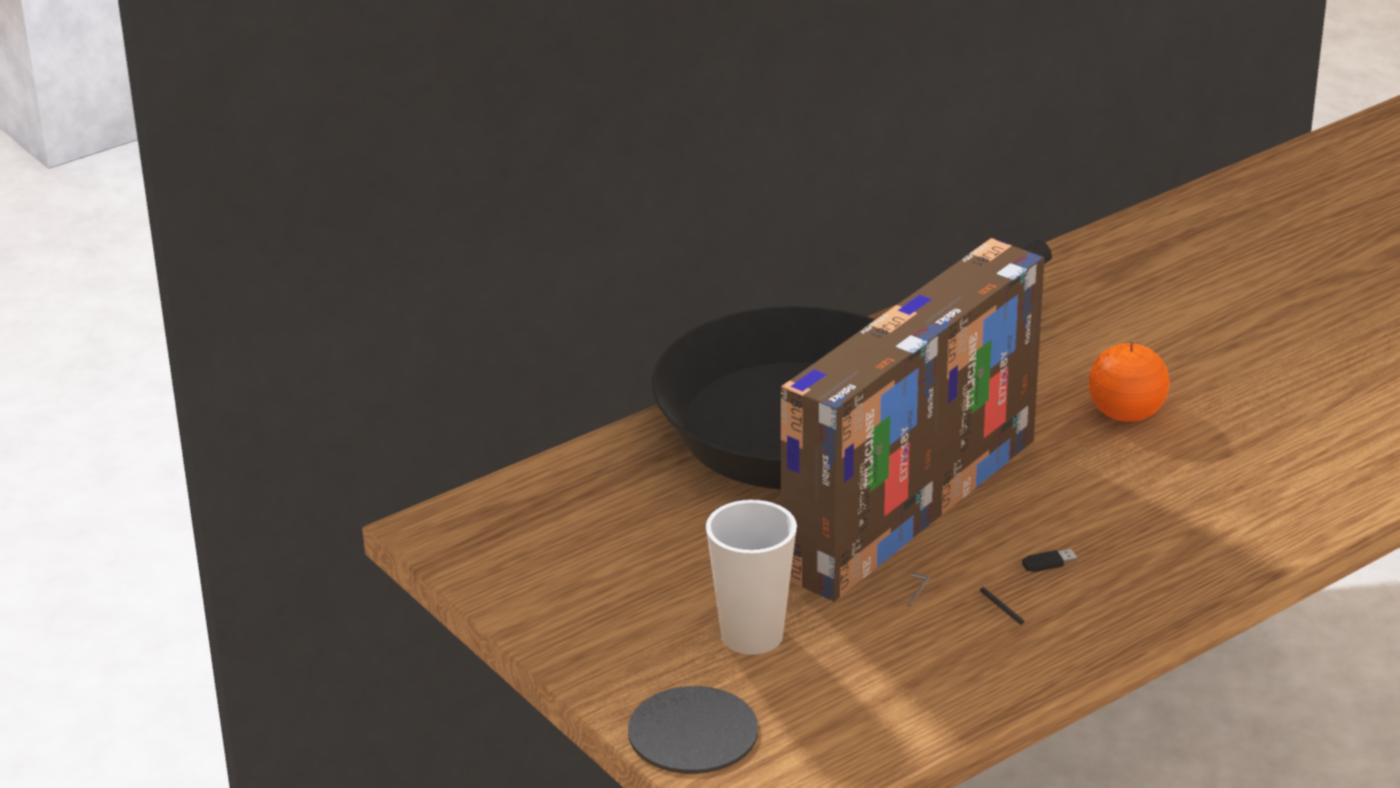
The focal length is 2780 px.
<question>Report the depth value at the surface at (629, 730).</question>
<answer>roughly 2.01 m</answer>
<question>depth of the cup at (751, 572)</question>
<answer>roughly 2.03 m</answer>
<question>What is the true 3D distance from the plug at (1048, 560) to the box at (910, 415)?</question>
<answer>roughly 0.16 m</answer>
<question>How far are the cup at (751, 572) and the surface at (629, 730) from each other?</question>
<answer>roughly 0.15 m</answer>
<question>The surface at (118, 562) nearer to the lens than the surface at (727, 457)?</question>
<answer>no</answer>
